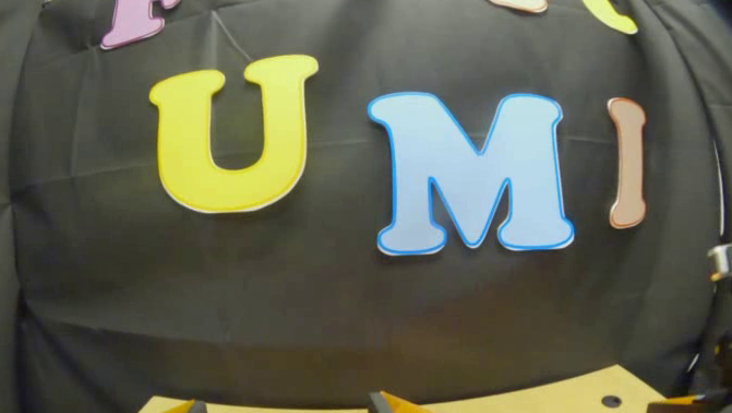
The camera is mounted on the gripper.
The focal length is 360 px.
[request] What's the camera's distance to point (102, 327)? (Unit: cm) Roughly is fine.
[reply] 63
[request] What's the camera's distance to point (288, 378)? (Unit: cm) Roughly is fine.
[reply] 66
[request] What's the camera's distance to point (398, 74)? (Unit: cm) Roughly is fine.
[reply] 73
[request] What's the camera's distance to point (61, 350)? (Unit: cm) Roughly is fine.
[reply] 61
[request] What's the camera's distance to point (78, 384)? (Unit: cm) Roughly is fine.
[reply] 60
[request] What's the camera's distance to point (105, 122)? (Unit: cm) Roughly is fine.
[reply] 70
